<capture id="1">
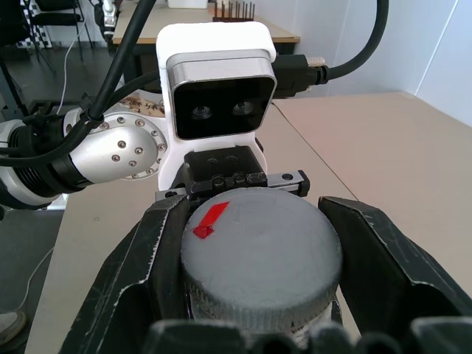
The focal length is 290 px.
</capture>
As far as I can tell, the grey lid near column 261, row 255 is 8cm from the camera.
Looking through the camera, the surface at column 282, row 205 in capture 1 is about 9cm away.
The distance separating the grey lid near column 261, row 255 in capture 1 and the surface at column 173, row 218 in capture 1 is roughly 3cm.
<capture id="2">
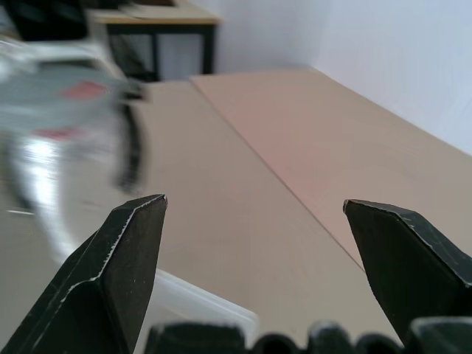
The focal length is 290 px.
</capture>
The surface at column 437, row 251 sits 6cm from the camera.
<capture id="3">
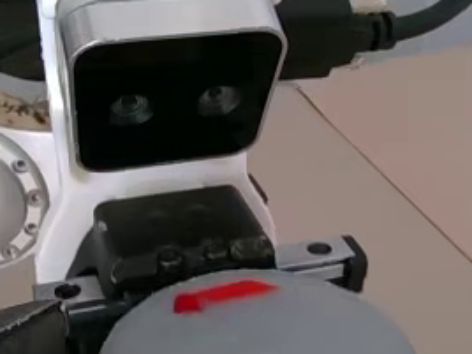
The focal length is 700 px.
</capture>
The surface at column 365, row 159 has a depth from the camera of 59cm.
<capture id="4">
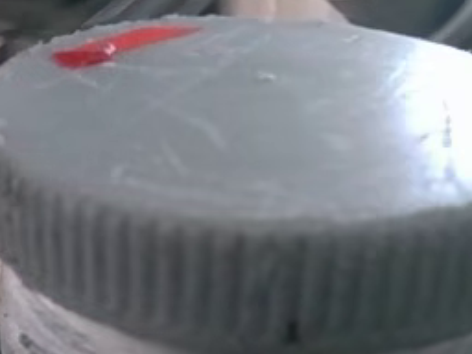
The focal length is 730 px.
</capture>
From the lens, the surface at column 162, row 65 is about 7cm away.
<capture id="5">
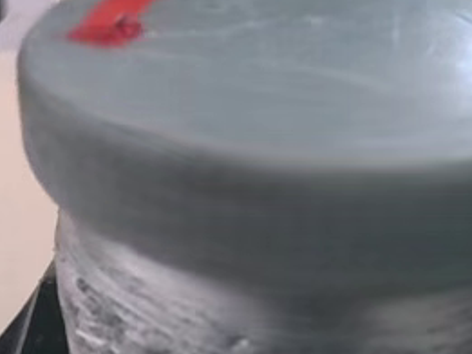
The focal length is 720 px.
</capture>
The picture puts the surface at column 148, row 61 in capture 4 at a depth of 7cm.
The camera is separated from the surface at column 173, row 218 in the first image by 8cm.
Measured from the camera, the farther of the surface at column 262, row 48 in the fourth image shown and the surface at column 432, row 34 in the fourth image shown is the surface at column 432, row 34 in the fourth image shown.
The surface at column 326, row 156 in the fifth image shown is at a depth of 5cm.
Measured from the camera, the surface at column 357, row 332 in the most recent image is 5cm away.
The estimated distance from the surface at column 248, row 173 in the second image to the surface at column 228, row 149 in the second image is 7cm.
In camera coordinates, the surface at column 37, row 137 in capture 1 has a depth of 20cm.
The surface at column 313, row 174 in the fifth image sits 5cm from the camera.
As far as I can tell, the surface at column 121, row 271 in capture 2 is 6cm from the camera.
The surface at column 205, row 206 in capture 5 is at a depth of 5cm.
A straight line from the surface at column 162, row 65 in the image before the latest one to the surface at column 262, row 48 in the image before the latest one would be 1cm long.
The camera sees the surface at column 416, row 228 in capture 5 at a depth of 5cm.
